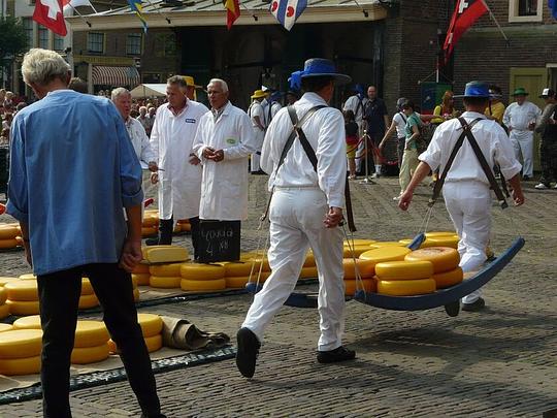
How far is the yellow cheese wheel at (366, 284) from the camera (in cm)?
834.4
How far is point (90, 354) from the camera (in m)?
7.070
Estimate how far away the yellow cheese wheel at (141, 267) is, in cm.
1037.5
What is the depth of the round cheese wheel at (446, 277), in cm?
843.0
